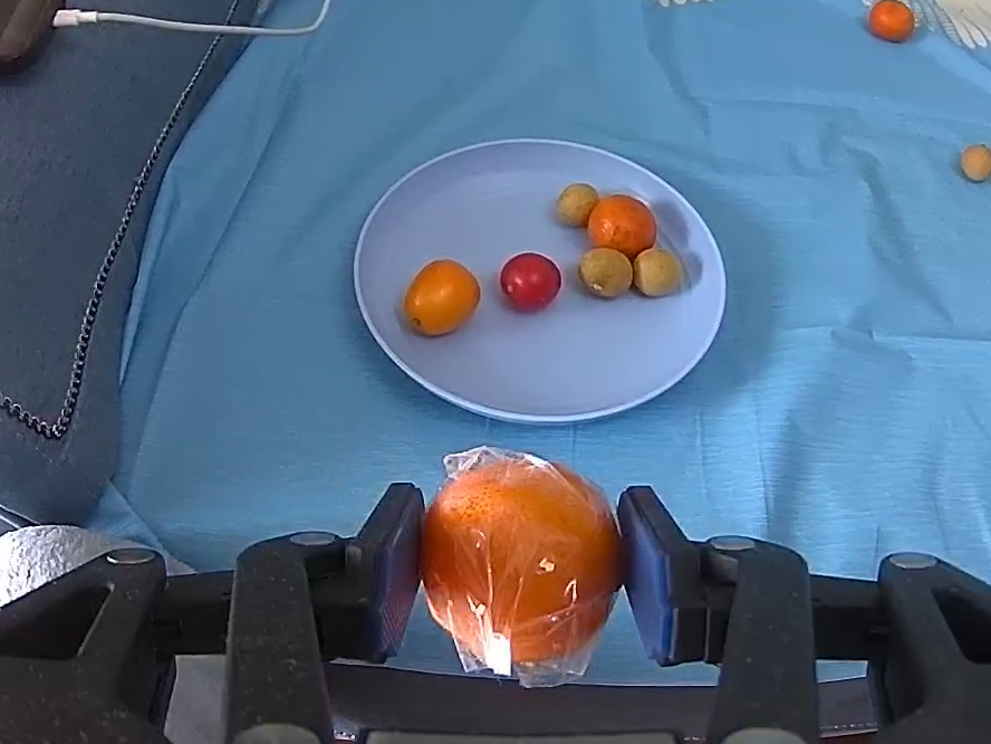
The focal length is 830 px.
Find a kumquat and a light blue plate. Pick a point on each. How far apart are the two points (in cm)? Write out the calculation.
Kumquat: pixel (441, 297), depth: about 41.9 cm
Light blue plate: pixel (550, 379), depth: about 42.1 cm
Offset across the image: about 6.9 cm
Depth offset = 42.1 - 41.9 = 0.2 cm
Straight-line distance = sqrt(offset across the image^2 + depth offset^2) = sqrt(6.9^2 + 0.2^2) = 6.9 cm
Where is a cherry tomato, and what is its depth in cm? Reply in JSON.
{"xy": [530, 280], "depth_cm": 43.5}
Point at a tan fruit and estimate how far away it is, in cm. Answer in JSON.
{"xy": [977, 163], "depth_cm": 52.9}
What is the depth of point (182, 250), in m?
0.47
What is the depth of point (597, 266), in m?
0.44
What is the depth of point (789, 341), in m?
0.44
